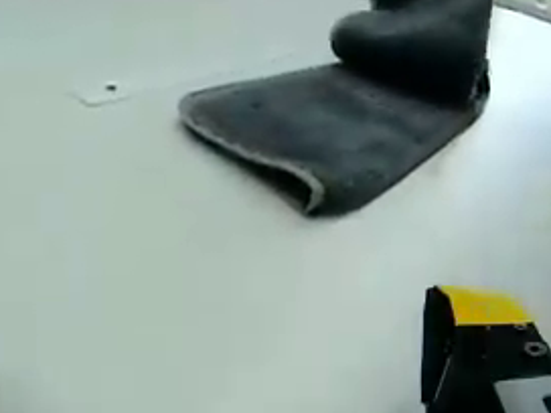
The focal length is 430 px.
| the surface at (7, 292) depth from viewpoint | 0.161 m. |
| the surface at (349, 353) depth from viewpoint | 0.175 m. |
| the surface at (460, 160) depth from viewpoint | 0.334 m. |
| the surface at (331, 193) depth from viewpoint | 0.250 m. |
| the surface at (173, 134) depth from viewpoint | 0.301 m. |
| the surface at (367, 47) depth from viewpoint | 0.434 m. |
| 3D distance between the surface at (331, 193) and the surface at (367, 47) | 0.252 m. |
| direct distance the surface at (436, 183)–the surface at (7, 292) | 0.277 m. |
